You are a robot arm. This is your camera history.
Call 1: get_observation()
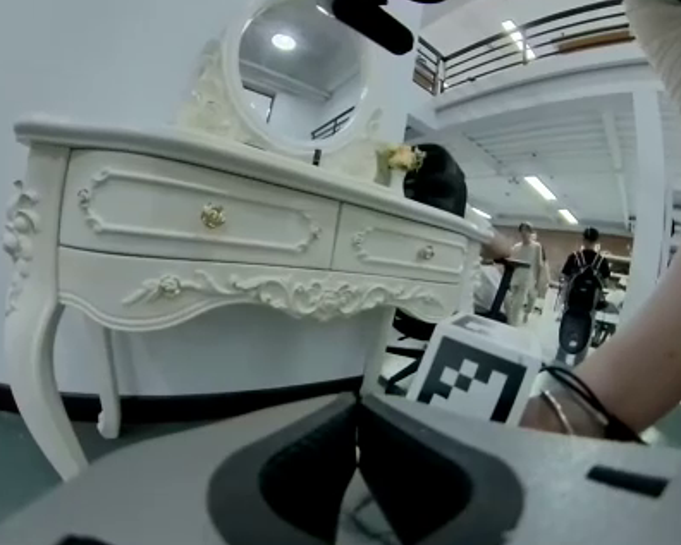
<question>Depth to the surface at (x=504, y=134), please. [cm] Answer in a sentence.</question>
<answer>The surface at (x=504, y=134) appears at a camera distance of 299 centimeters.</answer>
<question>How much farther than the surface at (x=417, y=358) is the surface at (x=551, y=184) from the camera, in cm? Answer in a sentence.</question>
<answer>The range offset of the surface at (x=551, y=184) beyond the surface at (x=417, y=358) is 244 centimeters.</answer>
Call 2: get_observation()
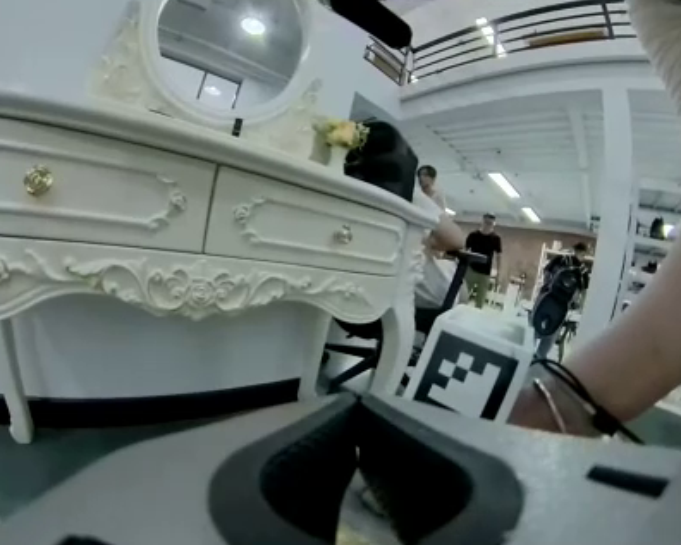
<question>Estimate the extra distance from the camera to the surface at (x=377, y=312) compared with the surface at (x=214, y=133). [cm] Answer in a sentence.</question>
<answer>The range offset of the surface at (x=377, y=312) beyond the surface at (x=214, y=133) is 23 centimeters.</answer>
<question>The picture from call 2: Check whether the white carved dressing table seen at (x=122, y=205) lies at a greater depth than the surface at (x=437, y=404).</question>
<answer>Yes</answer>
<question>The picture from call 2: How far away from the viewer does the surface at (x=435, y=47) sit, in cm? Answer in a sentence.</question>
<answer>The distance from the camera to the surface at (x=435, y=47) is 276 centimeters.</answer>
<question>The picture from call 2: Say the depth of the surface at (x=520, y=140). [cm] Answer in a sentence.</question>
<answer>Measured from the camera, the surface at (x=520, y=140) is 289 centimeters away.</answer>
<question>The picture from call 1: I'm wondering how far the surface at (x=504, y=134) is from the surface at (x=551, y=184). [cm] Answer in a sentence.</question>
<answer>The surface at (x=504, y=134) lies at a distance from the surface at (x=551, y=184) of about 182 centimeters.</answer>
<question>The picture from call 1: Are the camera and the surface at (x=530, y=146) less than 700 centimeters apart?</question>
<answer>Yes</answer>
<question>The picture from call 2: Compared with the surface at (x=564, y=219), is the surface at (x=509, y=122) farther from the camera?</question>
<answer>No</answer>
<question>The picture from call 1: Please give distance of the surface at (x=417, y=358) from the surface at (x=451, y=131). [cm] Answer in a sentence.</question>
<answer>The distance separating the surface at (x=417, y=358) and the surface at (x=451, y=131) is roughly 308 centimeters.</answer>
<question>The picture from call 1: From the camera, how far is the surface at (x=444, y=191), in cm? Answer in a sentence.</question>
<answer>The surface at (x=444, y=191) is at a depth of 92 centimeters.</answer>
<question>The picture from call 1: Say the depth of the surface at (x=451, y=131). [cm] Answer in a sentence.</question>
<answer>The scene depth at the surface at (x=451, y=131) is 302 centimeters.</answer>
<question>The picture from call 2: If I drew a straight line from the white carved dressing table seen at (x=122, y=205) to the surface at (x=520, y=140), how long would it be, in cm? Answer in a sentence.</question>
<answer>The distance from the white carved dressing table seen at (x=122, y=205) to the surface at (x=520, y=140) is 420 centimeters.</answer>
